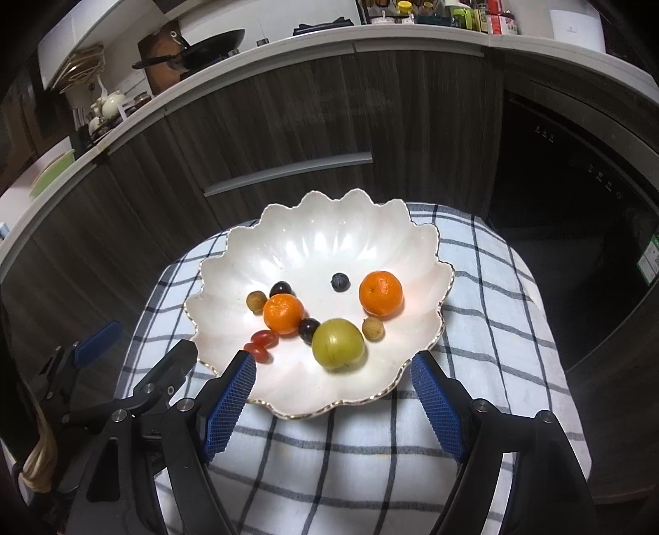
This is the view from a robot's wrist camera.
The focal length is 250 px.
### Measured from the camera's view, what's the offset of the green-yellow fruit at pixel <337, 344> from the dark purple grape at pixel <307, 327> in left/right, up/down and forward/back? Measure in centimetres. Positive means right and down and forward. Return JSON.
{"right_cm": 2.9, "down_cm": 0.8, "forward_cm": -3.6}

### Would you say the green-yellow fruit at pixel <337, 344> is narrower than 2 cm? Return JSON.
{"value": false}

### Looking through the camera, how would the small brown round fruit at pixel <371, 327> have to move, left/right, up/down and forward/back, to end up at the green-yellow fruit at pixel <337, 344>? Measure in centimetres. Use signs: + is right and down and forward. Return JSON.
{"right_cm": -3.3, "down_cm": 1.0, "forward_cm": -2.8}

